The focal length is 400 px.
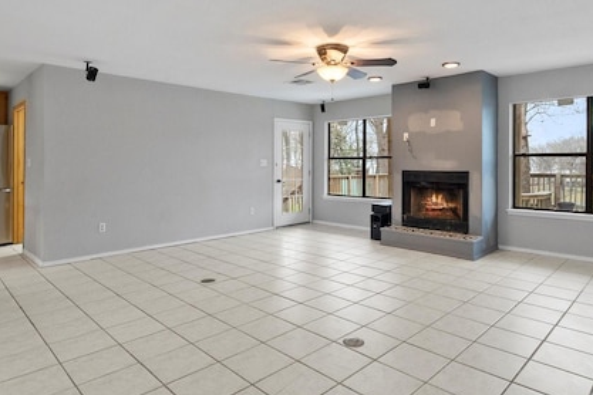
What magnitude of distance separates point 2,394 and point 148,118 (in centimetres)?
419

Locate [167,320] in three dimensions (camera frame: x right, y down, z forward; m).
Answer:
(-1.05, 0.99, 3.41)

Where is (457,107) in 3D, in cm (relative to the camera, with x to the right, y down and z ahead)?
(227, -128, 545)

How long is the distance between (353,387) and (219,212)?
15.9 ft

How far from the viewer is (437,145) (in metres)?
5.77

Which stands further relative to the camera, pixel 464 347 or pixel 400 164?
pixel 400 164

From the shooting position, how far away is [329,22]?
10.7ft

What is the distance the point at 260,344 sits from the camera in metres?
2.93

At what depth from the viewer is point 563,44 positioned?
12.7ft

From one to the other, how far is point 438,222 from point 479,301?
2347 mm

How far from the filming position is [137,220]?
233 inches

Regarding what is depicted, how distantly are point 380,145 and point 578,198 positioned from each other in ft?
11.1

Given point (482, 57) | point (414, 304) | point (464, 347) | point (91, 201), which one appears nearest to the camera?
point (464, 347)

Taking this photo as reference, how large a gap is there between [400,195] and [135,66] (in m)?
4.22

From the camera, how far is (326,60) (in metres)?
3.82

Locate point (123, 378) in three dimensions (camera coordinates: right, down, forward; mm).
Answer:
(-1035, 1076, 2550)

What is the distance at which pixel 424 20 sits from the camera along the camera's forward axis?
128 inches

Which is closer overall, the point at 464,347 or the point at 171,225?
the point at 464,347

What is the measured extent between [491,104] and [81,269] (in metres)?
5.75

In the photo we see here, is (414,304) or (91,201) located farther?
(91,201)

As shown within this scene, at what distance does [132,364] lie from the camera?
2.72 meters

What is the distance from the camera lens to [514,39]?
373cm

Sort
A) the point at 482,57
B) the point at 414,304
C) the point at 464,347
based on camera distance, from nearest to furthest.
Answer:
1. the point at 464,347
2. the point at 414,304
3. the point at 482,57
